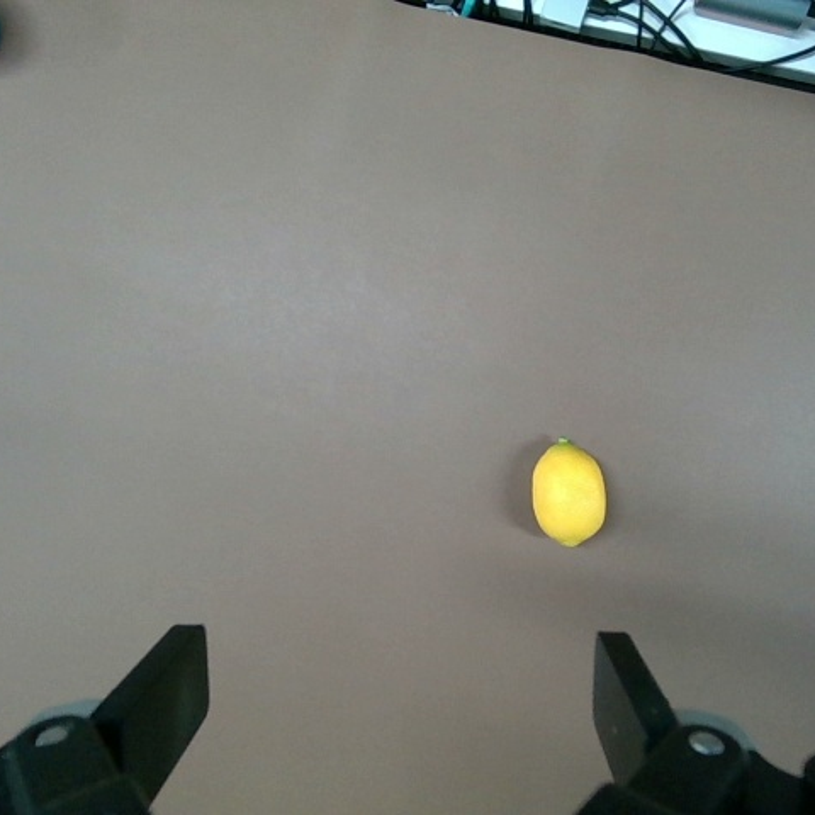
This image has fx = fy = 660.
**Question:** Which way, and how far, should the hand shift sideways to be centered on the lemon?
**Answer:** right: 114mm

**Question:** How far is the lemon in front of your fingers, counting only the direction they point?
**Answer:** 388mm

